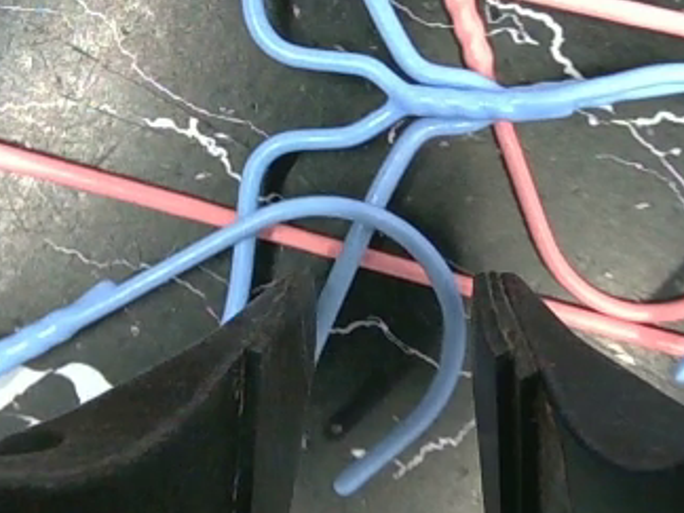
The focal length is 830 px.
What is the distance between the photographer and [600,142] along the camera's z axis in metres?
0.164

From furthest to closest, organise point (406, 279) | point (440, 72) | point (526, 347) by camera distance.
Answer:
1. point (406, 279)
2. point (440, 72)
3. point (526, 347)

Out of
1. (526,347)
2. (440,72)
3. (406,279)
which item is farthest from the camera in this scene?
(406,279)

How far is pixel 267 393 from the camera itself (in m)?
0.107

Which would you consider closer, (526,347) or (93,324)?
(526,347)

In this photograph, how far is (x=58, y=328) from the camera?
0.164m

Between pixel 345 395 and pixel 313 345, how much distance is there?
0.019 metres

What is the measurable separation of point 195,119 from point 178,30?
0.056 ft

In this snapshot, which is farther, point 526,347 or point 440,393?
point 440,393

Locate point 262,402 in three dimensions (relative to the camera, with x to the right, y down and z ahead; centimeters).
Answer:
(-0.9, 1.7, 10.4)

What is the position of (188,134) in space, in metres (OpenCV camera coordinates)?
(-0.029, -0.024, 0.164)

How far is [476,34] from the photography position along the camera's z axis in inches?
6.18

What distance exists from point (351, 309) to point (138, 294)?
1.62 inches

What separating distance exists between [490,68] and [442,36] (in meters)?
0.012

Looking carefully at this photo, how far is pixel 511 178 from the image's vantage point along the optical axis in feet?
0.541

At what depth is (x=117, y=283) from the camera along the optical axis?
0.167 m

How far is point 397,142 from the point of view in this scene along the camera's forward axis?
15.4cm

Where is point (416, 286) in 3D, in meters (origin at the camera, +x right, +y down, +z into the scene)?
(0.015, 0.006, 0.169)

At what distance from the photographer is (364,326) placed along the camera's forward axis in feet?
0.559

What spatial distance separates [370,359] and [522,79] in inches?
2.54

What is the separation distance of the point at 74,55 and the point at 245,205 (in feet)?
0.141

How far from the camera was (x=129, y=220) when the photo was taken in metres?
0.167

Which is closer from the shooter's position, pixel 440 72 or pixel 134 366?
pixel 440 72
